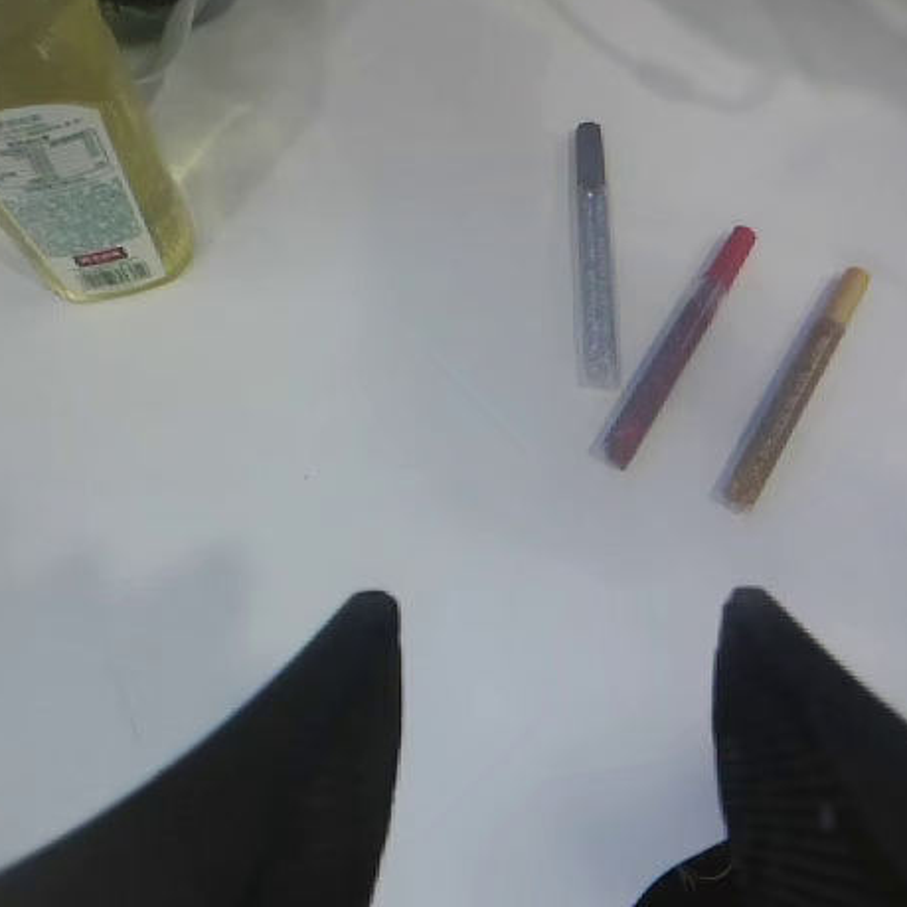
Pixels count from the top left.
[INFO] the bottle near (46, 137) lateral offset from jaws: 16 cm to the left.
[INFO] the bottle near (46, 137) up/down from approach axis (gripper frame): 4 cm up.
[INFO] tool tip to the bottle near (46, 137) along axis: 22 cm.
